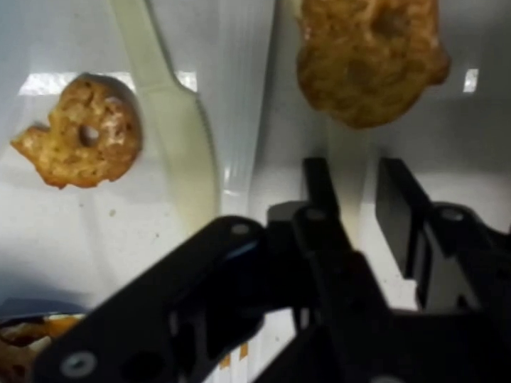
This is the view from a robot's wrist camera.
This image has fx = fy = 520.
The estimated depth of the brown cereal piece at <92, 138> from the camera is 170 mm.
